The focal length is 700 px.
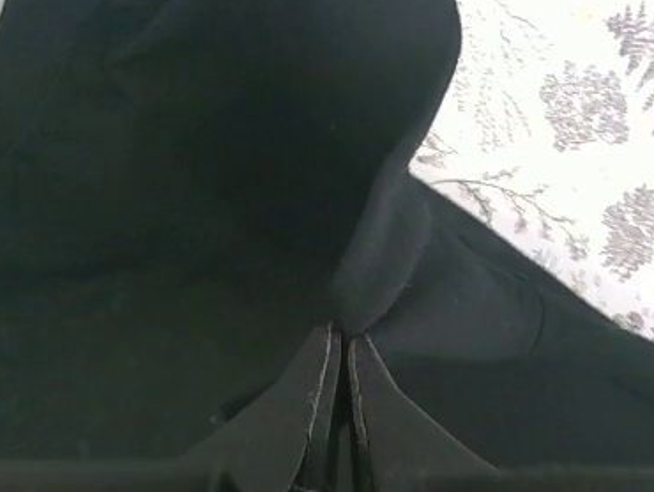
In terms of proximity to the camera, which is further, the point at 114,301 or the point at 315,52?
the point at 114,301

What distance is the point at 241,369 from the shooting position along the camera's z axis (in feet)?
1.085

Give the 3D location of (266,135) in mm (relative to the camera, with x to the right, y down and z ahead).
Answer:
(-26, -47, 301)

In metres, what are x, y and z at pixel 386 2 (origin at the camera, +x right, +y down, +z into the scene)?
(0.022, -0.091, 0.261)

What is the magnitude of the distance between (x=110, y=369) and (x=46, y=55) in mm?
135

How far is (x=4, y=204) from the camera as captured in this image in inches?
11.14

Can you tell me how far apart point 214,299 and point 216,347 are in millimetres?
23

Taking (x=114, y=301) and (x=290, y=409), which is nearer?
(x=290, y=409)

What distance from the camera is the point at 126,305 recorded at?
309 mm

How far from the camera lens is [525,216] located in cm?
39.9

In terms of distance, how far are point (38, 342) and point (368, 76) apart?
0.585 feet

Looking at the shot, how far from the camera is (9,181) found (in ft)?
0.930

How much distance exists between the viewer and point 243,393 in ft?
1.092

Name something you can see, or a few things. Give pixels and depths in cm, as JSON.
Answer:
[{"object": "fabric", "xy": [147, 186], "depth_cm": 30.0}]

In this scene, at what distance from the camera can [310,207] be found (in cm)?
31.7

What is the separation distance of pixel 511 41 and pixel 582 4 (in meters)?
0.052

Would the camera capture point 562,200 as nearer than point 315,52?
No

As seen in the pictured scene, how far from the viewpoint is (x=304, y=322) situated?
33.7 centimetres
